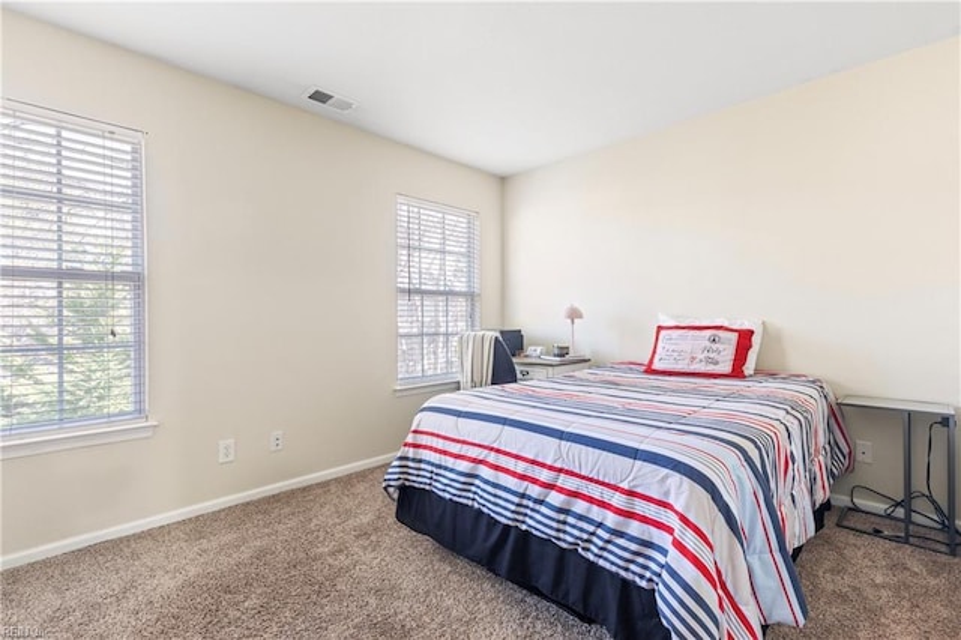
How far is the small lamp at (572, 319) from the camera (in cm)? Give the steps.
Endpoints: (572, 303), (572, 355)
True size ≈ 40.5 cm
Apparent size = 355 - 303 = 52 px
Focal length ≈ 460 px
Distance = focal length * true size / apparent size = 460 * 40.5 / 52 = 358.3 cm
